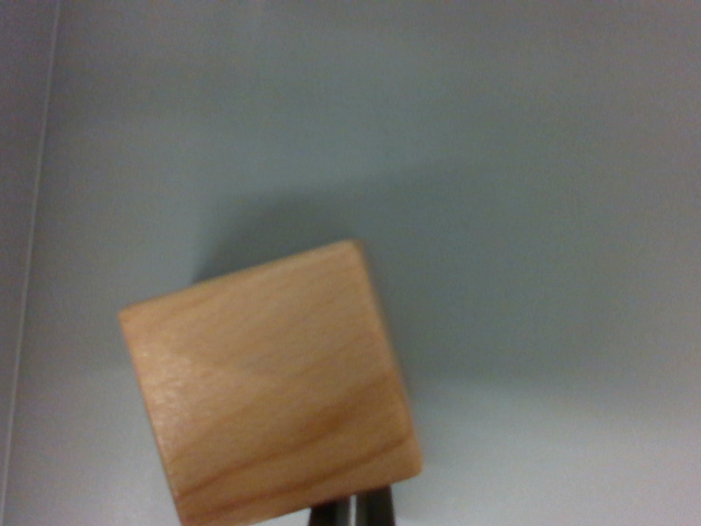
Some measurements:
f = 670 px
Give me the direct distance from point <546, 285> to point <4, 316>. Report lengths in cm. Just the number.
12.6
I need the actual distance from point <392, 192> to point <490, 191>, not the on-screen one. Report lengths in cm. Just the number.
2.3
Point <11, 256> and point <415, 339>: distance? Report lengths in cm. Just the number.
9.5
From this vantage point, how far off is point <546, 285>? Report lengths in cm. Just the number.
15.8
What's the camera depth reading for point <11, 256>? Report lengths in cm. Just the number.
15.5
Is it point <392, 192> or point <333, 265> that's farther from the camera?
point <392, 192>
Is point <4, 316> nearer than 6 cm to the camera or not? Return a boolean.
false
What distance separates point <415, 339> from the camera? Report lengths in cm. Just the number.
15.8
